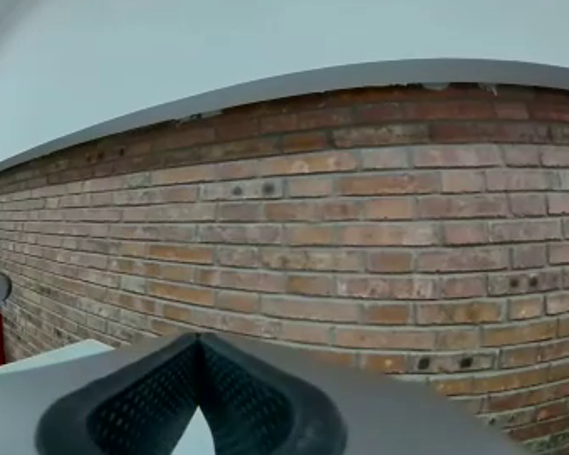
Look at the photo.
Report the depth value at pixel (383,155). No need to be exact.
24 inches
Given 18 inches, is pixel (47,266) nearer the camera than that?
no
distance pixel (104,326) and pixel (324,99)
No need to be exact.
40 inches
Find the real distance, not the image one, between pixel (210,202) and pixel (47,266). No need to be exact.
34 inches
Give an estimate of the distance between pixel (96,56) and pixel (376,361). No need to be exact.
49 inches
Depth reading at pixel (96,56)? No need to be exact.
23 inches
